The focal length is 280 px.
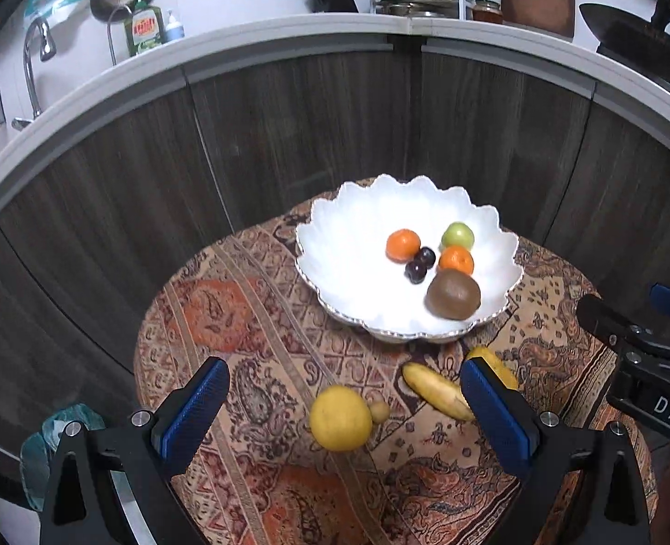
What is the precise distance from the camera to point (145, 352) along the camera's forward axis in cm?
31.2

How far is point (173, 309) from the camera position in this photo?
14.20 inches

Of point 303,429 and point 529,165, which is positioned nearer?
point 303,429

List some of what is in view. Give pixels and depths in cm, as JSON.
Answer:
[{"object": "small yellow fruit", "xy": [379, 411], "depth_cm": 24.1}, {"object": "brown kiwi", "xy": [453, 293], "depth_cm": 28.8}, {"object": "green fruit", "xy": [457, 235], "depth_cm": 35.1}, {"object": "lemon", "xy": [340, 417], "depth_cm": 21.0}, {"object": "round cloth-covered table", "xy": [238, 316], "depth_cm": 34.9}]

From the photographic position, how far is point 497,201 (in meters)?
0.48

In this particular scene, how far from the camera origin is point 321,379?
0.29m

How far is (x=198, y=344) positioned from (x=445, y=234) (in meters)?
0.35

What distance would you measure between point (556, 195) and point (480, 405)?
45.9 cm

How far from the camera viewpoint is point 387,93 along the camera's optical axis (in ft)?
1.66

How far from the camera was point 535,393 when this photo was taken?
0.24 m

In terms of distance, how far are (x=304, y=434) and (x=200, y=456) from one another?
0.12m

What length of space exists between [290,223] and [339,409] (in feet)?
1.08

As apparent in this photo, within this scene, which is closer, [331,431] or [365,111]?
[331,431]

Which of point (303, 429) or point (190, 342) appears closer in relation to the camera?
point (303, 429)

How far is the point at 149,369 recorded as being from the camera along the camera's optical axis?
0.968 feet

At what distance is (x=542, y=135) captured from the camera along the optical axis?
32.8 cm

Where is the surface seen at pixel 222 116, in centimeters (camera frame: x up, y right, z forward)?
(24.4, -17.8, 37.1)

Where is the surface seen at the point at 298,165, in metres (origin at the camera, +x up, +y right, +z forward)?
(0.203, -0.070, 0.512)
